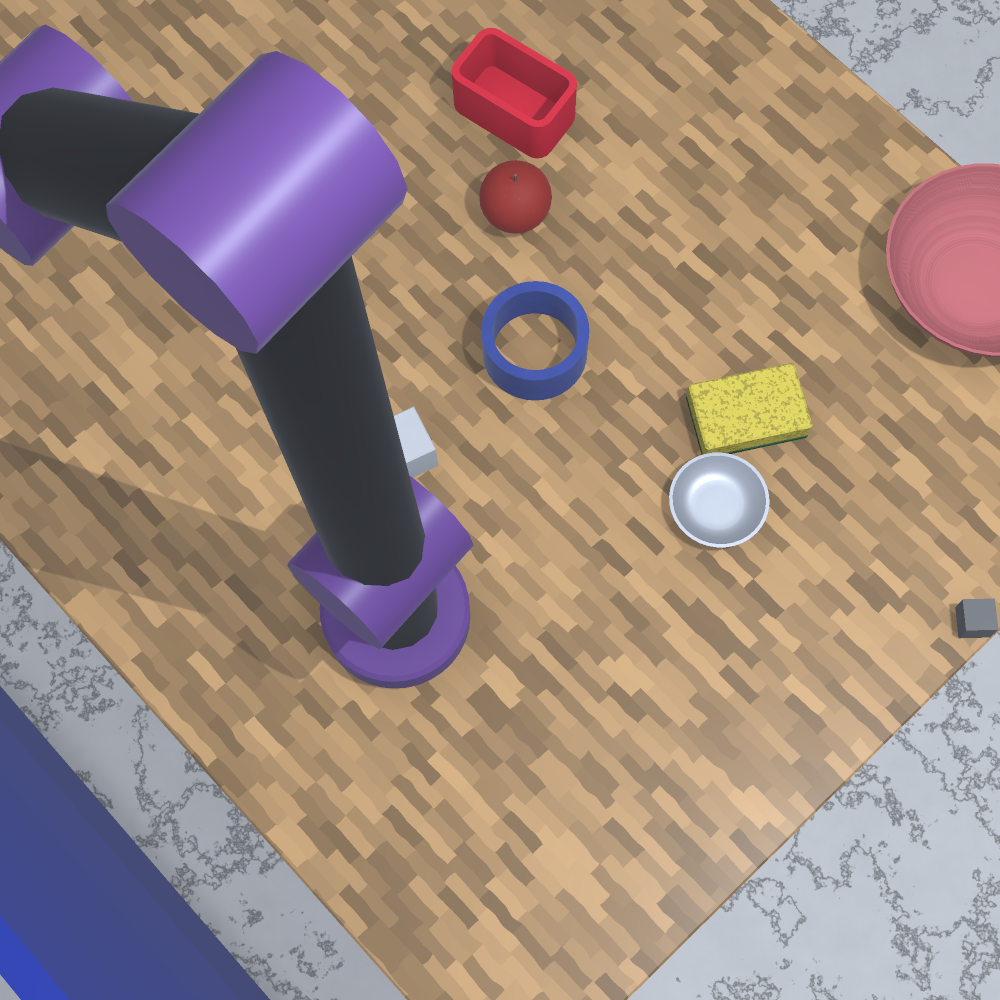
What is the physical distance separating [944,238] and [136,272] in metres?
0.746

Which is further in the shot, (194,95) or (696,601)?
(194,95)

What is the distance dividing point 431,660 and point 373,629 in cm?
18.2

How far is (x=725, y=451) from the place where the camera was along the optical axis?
5.089 ft

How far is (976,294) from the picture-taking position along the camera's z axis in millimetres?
1604

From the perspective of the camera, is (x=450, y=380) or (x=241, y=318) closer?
(x=241, y=318)

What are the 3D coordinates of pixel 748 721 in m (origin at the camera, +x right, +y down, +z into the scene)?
(0.210, 0.187, 1.487)

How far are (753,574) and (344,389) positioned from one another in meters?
0.647

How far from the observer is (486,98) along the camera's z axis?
1.613 m

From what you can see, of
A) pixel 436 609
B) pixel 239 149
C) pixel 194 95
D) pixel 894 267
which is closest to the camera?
pixel 239 149

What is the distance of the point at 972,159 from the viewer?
2.457 meters

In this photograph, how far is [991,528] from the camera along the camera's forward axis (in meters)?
1.538

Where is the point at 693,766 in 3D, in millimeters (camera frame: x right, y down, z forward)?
(162, 224, 1475)

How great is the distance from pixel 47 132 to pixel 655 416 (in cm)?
74.3

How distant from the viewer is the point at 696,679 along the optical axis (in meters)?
1.499

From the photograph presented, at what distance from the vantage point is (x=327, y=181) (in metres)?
0.802

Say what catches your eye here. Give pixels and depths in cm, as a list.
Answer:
- bin (514, 92): 167.7 cm
- block (976, 618): 148.5 cm

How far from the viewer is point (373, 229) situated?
847 millimetres
